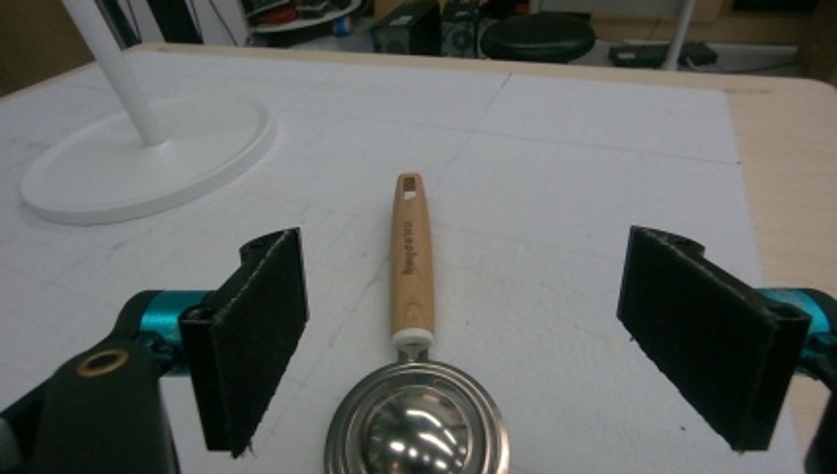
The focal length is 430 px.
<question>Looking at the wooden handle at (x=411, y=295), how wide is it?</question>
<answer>Approx. 2.1 centimetres</answer>
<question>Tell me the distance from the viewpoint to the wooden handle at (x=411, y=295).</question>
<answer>Approx. 21.2 centimetres</answer>
